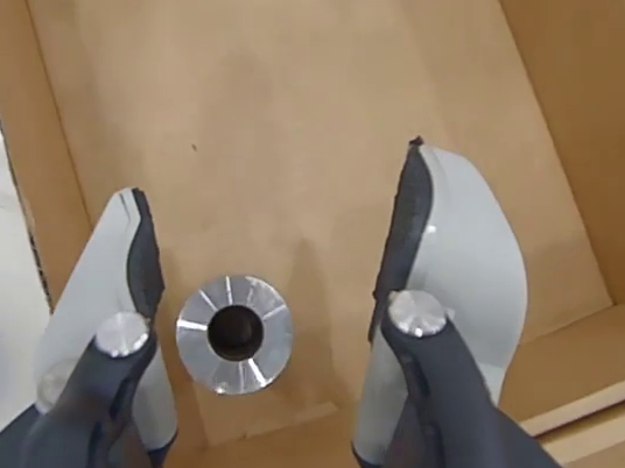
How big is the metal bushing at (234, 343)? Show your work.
Physical span ≈ 3.7 cm
Endpoints: (234, 275), (234, 394)
Apparent span = 394 - 275 = 119 px
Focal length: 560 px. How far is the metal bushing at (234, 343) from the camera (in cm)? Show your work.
Distance = focal length * physical span / apparent span = 560 * 3.7 / 119 = 17.4 cm
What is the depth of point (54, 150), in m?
0.212
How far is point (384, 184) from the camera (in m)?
0.237
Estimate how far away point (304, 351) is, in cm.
22.7
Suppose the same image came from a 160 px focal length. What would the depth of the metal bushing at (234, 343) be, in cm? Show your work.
Distance = focal length * physical span / apparent span = 160 * 3.7 / 119 = 5.0 cm
